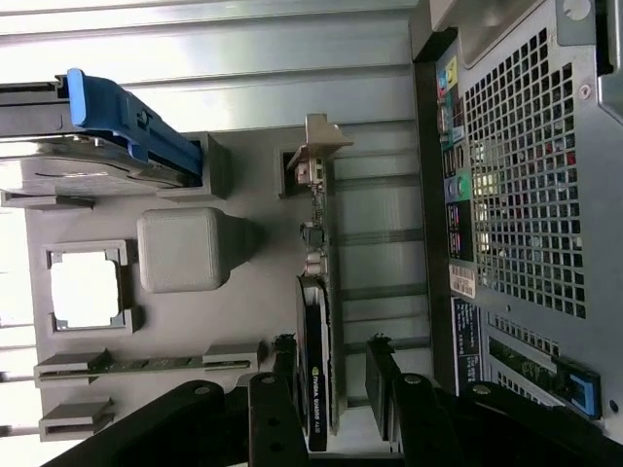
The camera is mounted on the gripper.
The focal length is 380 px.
The scene depth at the gpu at pixel (313, 389) is 199 millimeters.
Out of the grey block at pixel (180, 249) and pixel (334, 69), the one further from the camera is pixel (334, 69).
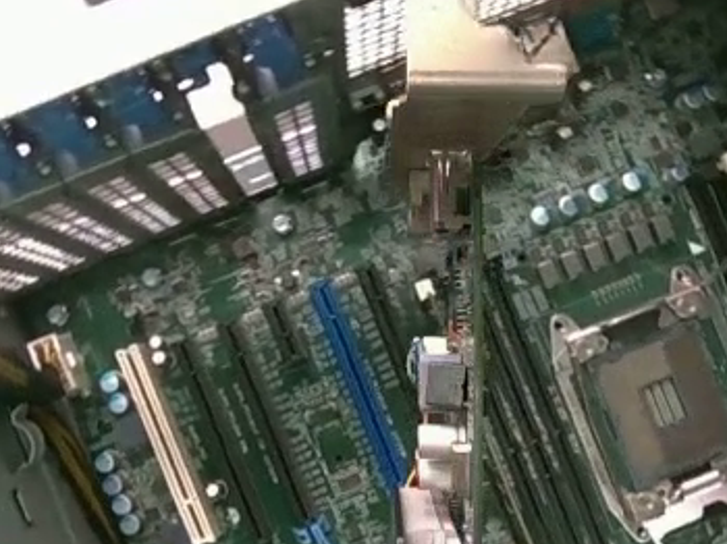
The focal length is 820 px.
The scene depth at the green motherboard at pixel (640, 206) is 348 millimeters.
Out of the CPU socket at pixel (661, 403) and pixel (59, 79), the one further from the camera is the CPU socket at pixel (661, 403).
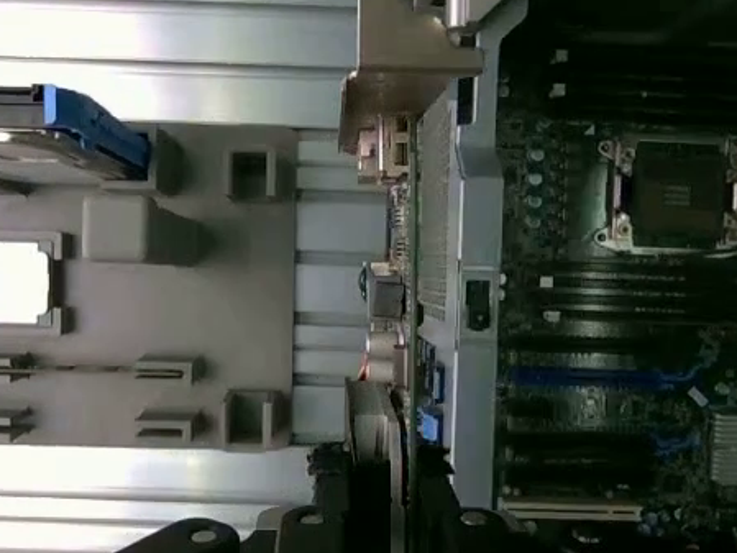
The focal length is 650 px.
The scene depth at pixel (447, 343) is 271 millimeters.
Out of pixel (435, 552) and pixel (160, 494), the one further from the camera is pixel (160, 494).
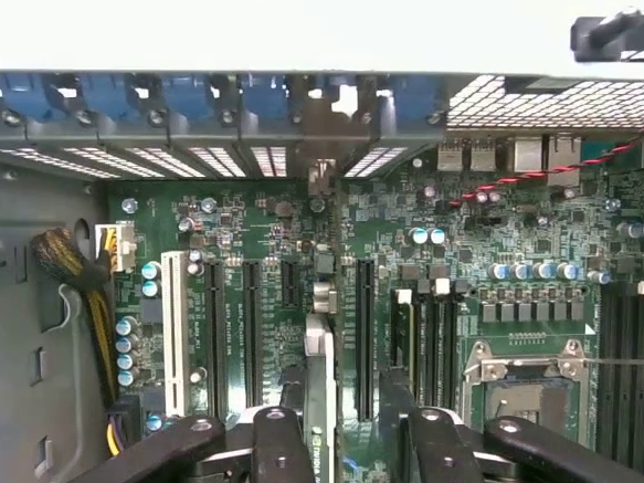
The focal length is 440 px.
The scene depth at the green motherboard at pixel (497, 231) is 246 millimeters.
